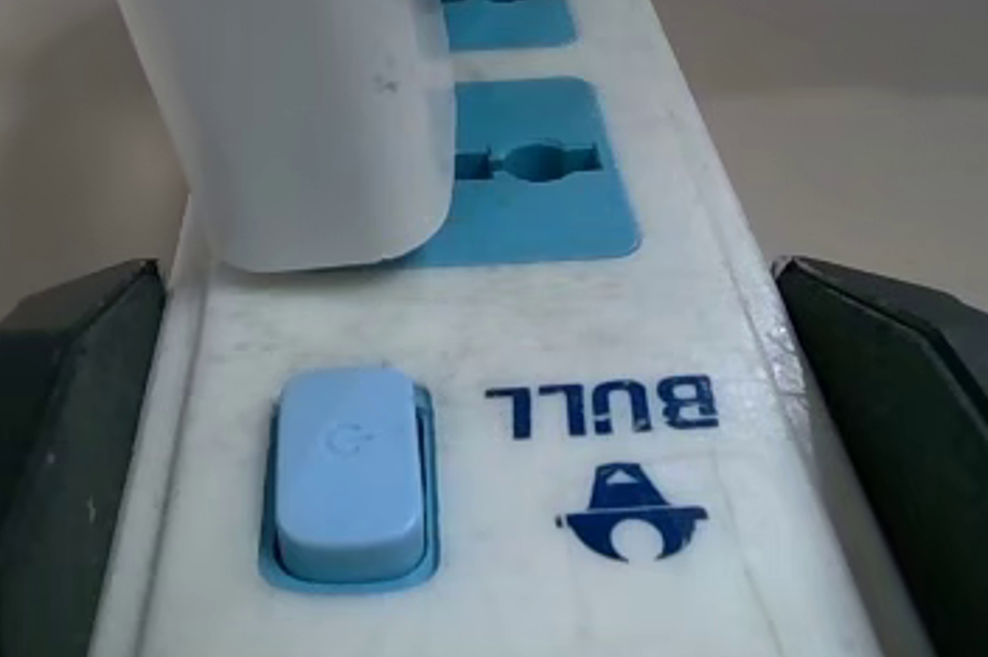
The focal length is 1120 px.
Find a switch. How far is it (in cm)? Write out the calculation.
Pixel: (349, 503)
Opposite edges: (273, 475), (422, 475)
Apparent span = 422 - 273 = 149 px
Actual span ≈ 1.1 cm
Distance from the camera = focal length · actual span / apparent span = 1120 · 1.1 / 149 = 8.3 cm
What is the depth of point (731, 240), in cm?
10.2
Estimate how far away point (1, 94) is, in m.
0.195
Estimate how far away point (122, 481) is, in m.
0.085
